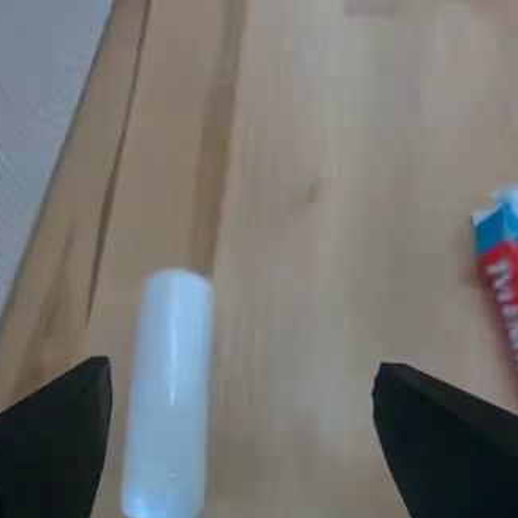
Teleop check — nudging the hand 9 cm forward, would it still be short of the tube at (167,395)?
No.
Could you tell me the side and height adjustment to line the gripper up with the tube at (167,395)? Measure in cm.
Left: 2.1 cm and down: 4.3 cm.
